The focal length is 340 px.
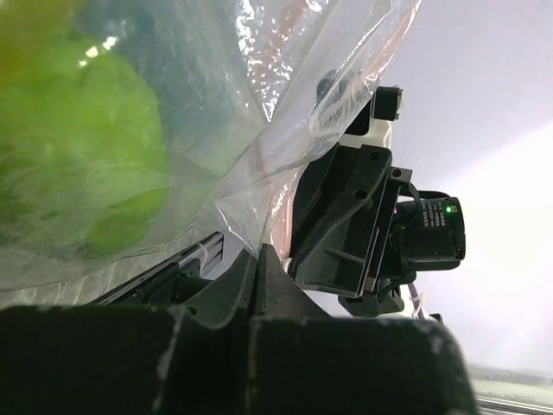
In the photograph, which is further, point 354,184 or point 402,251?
point 402,251

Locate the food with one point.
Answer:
(82,164)

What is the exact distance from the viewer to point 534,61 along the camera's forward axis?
0.684 metres

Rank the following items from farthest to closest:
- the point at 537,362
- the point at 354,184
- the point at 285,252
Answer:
the point at 537,362, the point at 354,184, the point at 285,252

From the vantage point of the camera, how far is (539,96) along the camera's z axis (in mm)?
693

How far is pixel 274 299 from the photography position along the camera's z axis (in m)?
0.084

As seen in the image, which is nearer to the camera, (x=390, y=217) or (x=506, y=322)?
(x=390, y=217)

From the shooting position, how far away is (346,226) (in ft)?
0.727

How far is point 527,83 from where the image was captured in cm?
69.2

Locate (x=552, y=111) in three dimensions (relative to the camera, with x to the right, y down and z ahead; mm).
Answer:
(576, -203, 694)

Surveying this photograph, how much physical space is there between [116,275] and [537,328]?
90.5 cm

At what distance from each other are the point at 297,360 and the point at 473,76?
0.840 metres

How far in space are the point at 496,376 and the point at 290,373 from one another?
1004 mm

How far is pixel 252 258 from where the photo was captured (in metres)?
0.121

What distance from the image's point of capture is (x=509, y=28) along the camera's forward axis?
26.75 inches

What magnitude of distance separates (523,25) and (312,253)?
2.623ft

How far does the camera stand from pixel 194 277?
20.69 inches

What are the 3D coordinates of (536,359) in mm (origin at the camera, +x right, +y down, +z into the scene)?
(615, 352, 788)
